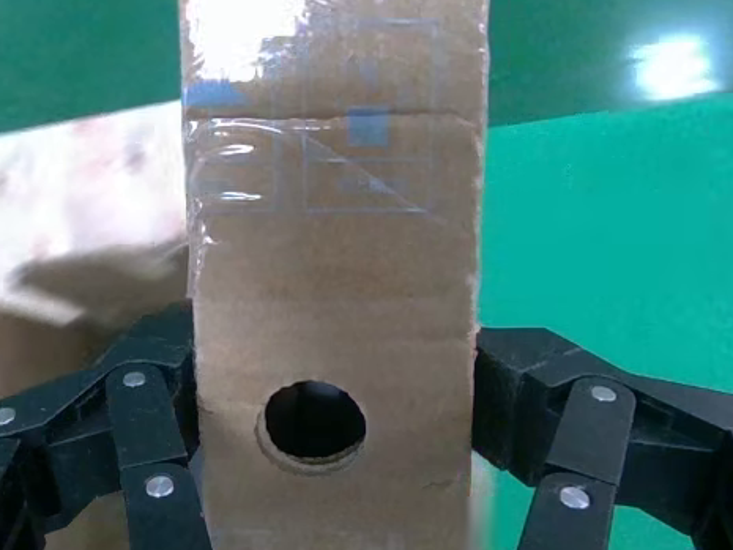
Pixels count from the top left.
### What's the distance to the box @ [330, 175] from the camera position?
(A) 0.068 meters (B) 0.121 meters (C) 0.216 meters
B

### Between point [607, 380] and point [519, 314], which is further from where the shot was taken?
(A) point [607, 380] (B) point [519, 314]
B

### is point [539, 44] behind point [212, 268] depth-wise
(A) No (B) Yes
B

